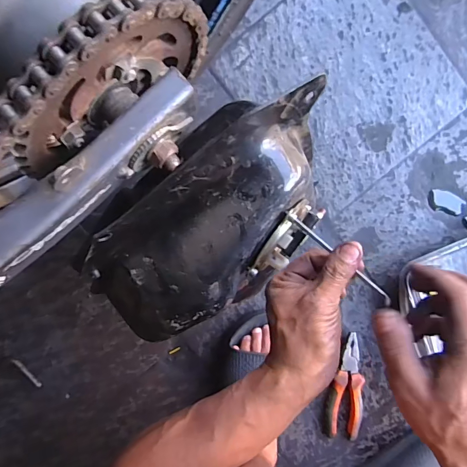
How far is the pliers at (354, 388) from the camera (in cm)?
61.3
